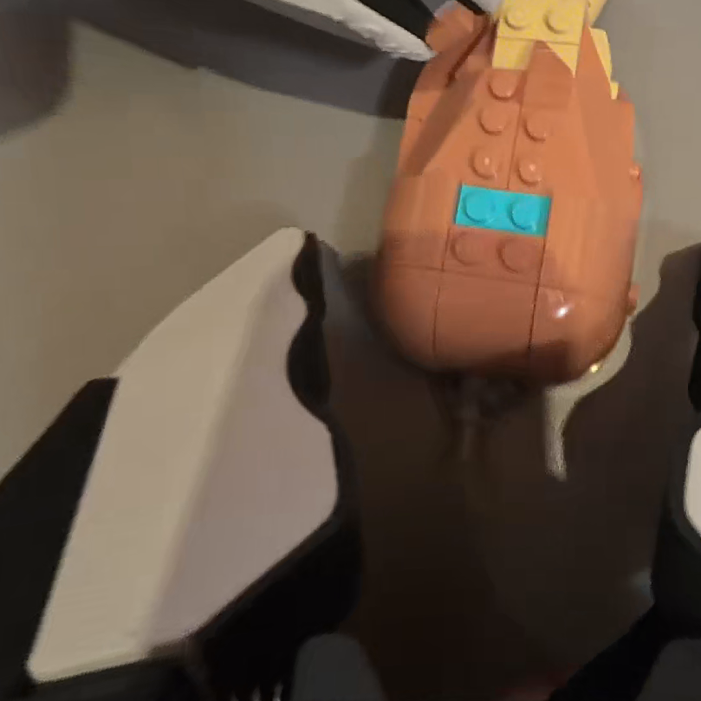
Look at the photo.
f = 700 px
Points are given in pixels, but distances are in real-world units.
(1) So how far is pixel (93,435) from pixel (635,3)? Roughly is fine.
Solution: Roughly 14 centimeters
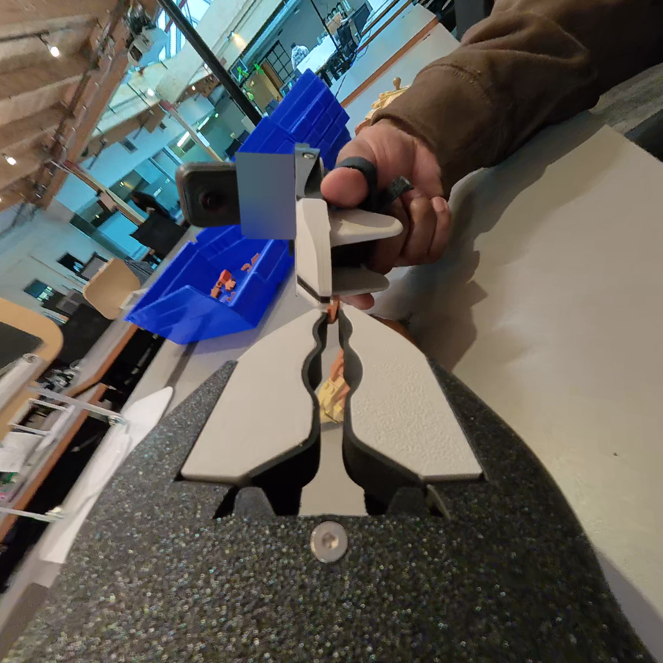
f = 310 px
(2) So how far is pixel (424,630) from pixel (527,264)? Roughly is fine.
Solution: Roughly 22 centimeters
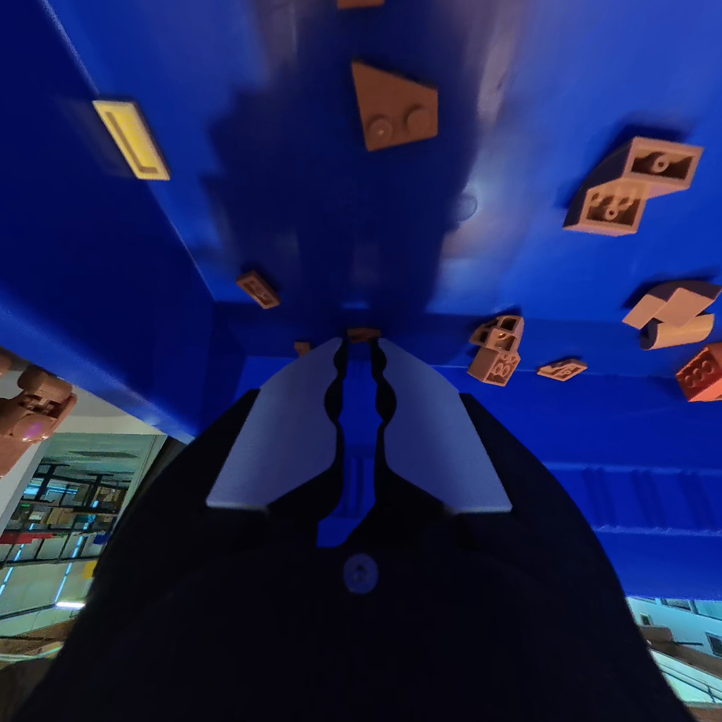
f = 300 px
(3) So how far is pixel (628,424) from pixel (518,542)? Roughly is fine.
Solution: Roughly 14 centimeters
